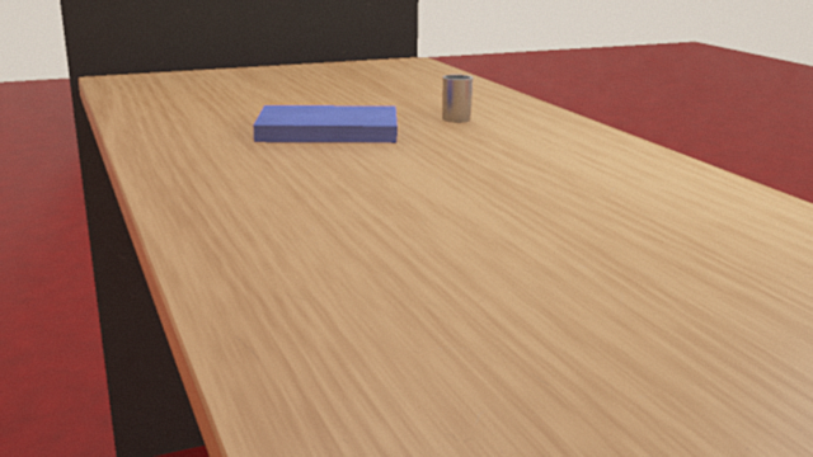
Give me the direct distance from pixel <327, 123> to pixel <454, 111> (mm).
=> 175
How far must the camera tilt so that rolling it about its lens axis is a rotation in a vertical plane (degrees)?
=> 21
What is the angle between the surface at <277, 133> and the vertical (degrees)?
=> 0
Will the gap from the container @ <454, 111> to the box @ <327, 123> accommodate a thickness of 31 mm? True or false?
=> true
